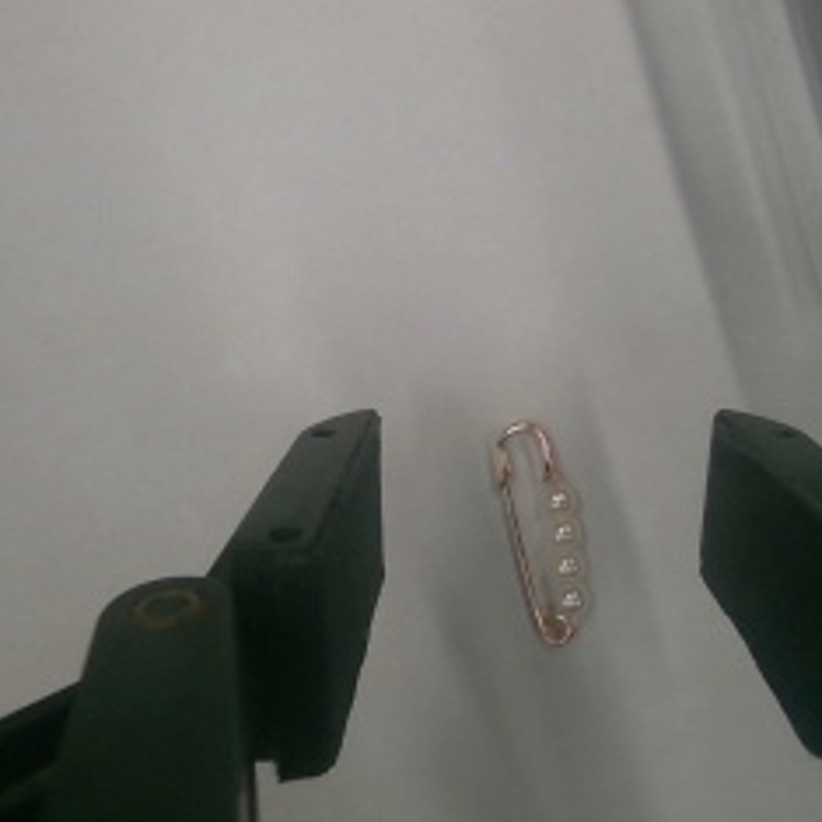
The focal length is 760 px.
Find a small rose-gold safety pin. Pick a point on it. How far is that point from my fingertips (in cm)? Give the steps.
Where the fingertips would meet: at (524, 463), depth: about 11.2 cm
Small rose-gold safety pin: at (540, 533), depth: about 13.0 cm
Ahead = object depth - fingertip depth = 13.0 - 11.2 = 1.8 cm
Right of the fingertips: about 0.4 cm
Down from the fingertips: about 1.3 cm
Straight-line distance = sqrt(ahead^2 + right^2 + down^2) = sqrt(1.8^2 + 0.4^2 + 1.3^2) = 2.3 cm
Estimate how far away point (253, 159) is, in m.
0.131
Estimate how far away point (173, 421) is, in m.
0.131
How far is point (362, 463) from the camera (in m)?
0.089
